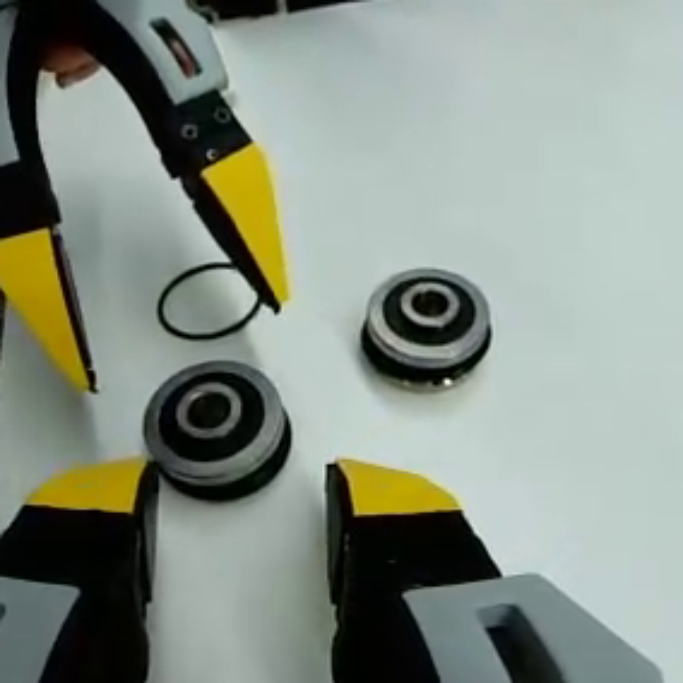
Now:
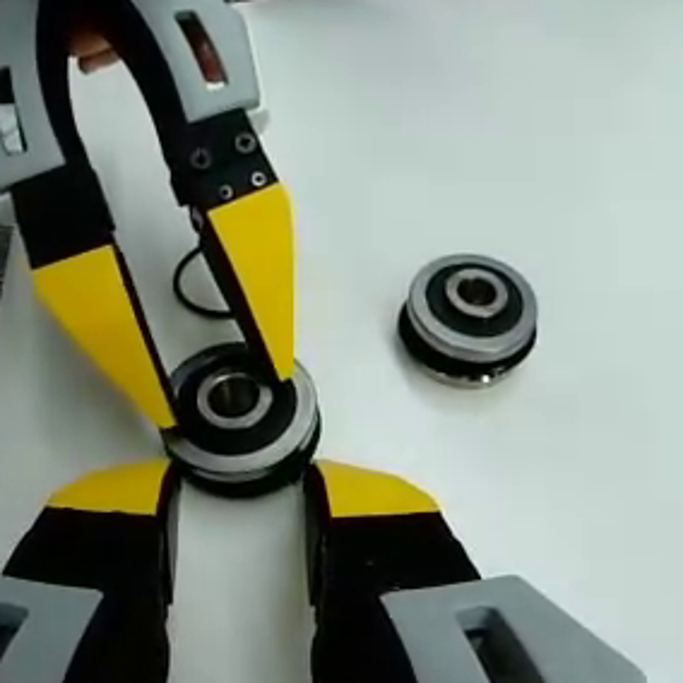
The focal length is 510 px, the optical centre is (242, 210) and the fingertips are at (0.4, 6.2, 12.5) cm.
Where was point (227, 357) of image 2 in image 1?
[203, 374]
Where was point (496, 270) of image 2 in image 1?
[449, 282]
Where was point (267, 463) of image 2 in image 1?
[243, 467]
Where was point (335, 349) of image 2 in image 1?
[303, 363]
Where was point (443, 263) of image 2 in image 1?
[399, 279]
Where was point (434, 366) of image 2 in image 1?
[395, 375]
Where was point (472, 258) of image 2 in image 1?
[426, 272]
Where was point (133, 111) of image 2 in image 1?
[114, 141]
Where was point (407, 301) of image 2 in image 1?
[367, 317]
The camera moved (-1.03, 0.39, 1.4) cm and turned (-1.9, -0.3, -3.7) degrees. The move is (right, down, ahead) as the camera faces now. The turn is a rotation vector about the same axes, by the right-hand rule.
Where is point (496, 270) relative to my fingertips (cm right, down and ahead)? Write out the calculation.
In image 1: (449, 282)
Lens distortion: too large to triangulate
Depth by eye ~ 14.5 cm
Right of the camera ~ 8.0 cm
Down from the camera ~ 1.9 cm
Offset = (right, down, depth) - fingertips = (8.0, 1.9, 14.5) - (0.4, 6.2, 12.5) = (7.6, -4.3, 2.0) cm
Between the fingers? no
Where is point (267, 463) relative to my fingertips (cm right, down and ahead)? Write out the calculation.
In image 1: (243, 467)
Lens distortion: too large to triangulate
Depth by eye ~ 10.9 cm
Right of the camera ~ 0.6 cm
Down from the camera ~ 5.9 cm
Offset = (right, down, depth) - fingertips = (0.6, 5.9, 10.9) - (0.4, 6.2, 12.5) = (0.2, -0.3, -1.6) cm
Between the fingers? yes
